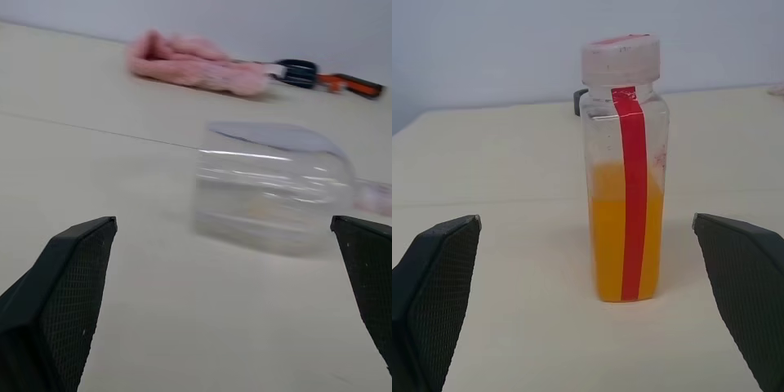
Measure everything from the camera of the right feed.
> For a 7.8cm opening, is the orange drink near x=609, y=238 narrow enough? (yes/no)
Yes
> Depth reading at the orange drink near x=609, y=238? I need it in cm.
18.4cm
